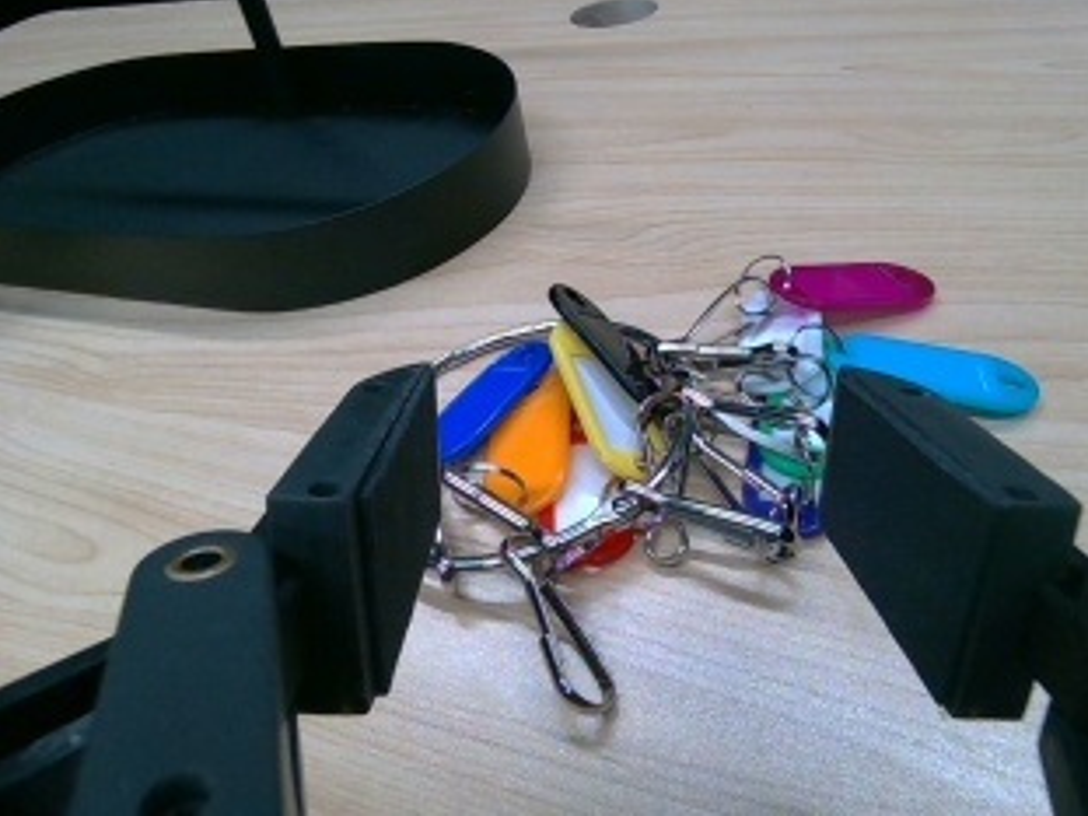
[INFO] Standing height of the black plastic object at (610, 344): 2.5 cm
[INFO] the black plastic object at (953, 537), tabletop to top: 6.4 cm
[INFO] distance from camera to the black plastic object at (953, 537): 9.1 cm
